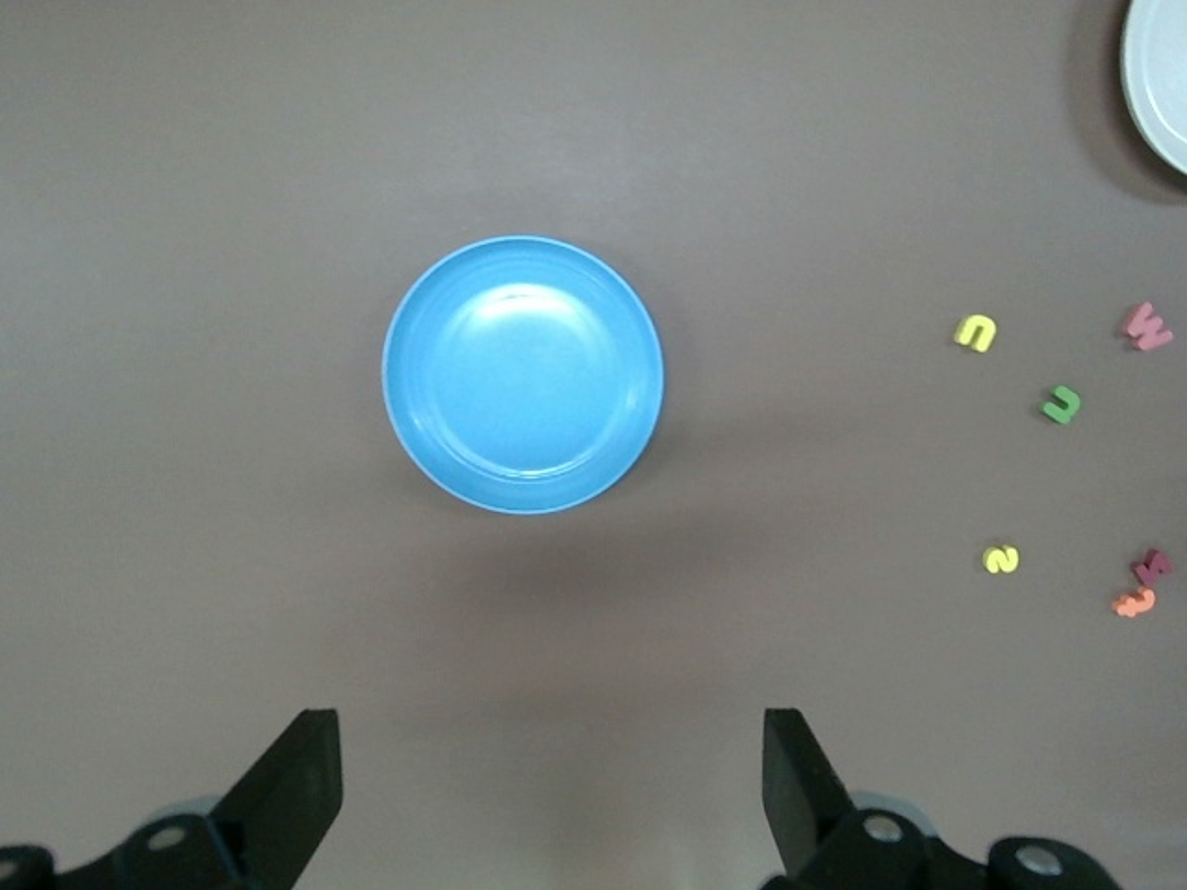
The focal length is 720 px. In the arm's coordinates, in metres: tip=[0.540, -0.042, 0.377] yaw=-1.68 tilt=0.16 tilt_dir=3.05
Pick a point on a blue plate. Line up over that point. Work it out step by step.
Blue plate: pixel (523, 371)
Going straight down, the gripper lands at: (583, 413)
Gap right in the image ≈ -0.042 m
Gap up in the image ≈ 0.032 m
Image right, in the arm's axes = (cos(yaw), sin(yaw)) = (cos(-1.68), sin(-1.68)) = (-0.109, -0.994)
Image up, in the arm's axes = (-sin(yaw), cos(yaw)) = (0.994, -0.109)
Move = gap right × image right + gap up × image up = -0.042 × (-0.109, -0.994) + 0.032 × (0.994, -0.109) = (0.036, 0.038) m
New position = tip + move = (0.540, -0.042) + (0.036, 0.038) = (0.576, -0.004) m
Distance to move = √(0.036² + 0.038²) = 0.052 m
Lined up before moving (within 0.02 m)? 0.052 ≥ 0.02, so no
